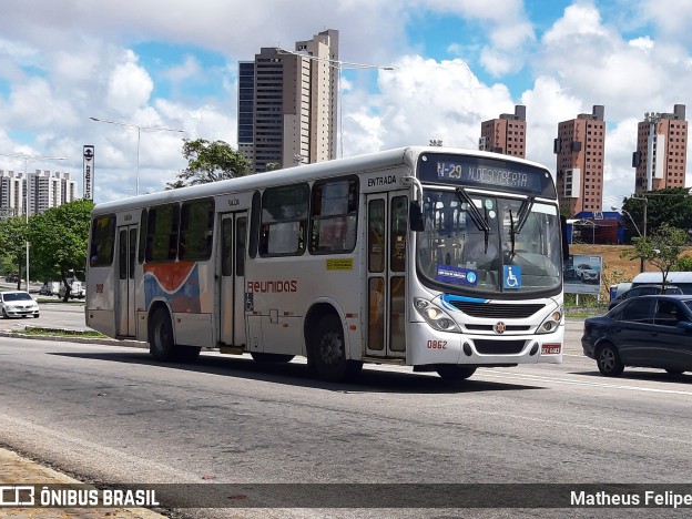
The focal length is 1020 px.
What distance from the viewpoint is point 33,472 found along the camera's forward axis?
7980mm

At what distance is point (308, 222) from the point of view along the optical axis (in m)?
15.8

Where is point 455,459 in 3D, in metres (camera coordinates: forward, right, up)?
(8.58, 0.92, -1.69)

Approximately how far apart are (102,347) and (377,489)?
2124cm

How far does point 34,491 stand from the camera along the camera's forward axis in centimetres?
718

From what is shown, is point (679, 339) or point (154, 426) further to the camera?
point (679, 339)

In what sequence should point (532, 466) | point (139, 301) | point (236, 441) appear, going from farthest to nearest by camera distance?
1. point (139, 301)
2. point (236, 441)
3. point (532, 466)

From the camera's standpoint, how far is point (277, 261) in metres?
16.5

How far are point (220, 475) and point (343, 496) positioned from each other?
1.35 meters

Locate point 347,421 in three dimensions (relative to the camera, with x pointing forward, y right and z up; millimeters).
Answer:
(10844, 18, -1730)

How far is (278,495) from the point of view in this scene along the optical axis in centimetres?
746

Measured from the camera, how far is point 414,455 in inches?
347

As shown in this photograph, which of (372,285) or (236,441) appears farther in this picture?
(372,285)

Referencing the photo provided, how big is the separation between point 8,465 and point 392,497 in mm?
3284

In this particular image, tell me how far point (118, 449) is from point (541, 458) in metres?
3.94

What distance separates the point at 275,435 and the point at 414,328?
3.77 m

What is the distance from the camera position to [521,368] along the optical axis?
69.6 ft

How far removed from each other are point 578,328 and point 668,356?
1120 inches

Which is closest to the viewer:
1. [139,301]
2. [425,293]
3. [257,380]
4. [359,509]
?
[359,509]

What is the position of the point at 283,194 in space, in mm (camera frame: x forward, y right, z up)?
(16547, -1018, 1054)

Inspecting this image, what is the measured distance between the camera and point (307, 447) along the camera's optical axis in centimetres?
934

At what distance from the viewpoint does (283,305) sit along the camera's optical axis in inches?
642

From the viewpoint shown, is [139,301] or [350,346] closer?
[350,346]
